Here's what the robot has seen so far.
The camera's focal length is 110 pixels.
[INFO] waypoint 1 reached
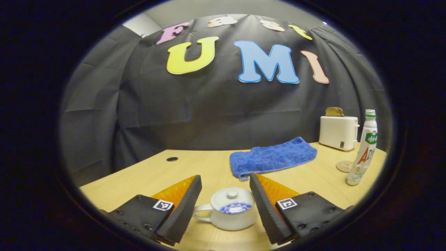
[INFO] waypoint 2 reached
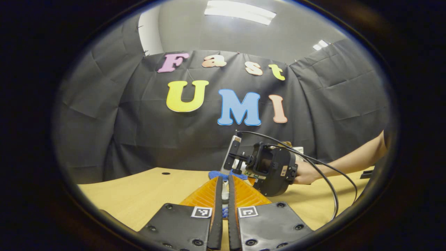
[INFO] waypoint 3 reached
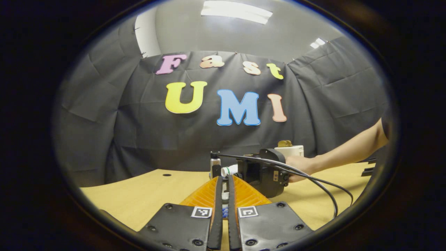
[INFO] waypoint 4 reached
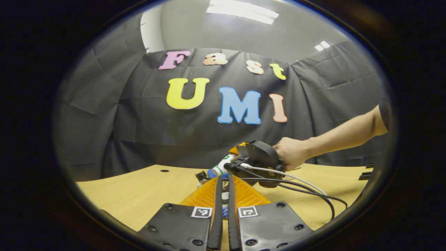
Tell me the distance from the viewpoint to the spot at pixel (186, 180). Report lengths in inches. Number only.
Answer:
19.3
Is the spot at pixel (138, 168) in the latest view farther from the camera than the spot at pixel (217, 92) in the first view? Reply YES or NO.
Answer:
YES
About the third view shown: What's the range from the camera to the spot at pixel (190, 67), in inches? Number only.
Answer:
35.6
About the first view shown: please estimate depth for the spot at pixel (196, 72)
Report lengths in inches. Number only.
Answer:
20.7
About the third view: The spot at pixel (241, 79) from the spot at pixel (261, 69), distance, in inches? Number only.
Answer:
13.3
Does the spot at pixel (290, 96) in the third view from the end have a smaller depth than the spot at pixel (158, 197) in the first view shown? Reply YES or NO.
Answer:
NO
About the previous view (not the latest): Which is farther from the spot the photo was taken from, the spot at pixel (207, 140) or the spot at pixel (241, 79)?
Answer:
spot at pixel (241, 79)
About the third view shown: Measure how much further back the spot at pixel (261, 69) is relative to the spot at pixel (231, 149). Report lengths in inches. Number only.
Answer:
7.8
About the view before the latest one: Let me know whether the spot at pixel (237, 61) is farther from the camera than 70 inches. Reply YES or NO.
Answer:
NO
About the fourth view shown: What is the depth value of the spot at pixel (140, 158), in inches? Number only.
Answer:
26.8
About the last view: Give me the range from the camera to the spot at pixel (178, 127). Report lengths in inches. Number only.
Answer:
30.5
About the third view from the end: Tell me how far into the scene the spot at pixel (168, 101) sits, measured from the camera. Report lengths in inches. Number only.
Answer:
30.9
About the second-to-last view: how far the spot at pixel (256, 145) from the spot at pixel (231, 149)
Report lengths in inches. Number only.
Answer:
7.7
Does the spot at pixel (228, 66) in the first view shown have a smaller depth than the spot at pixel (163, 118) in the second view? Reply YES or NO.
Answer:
YES
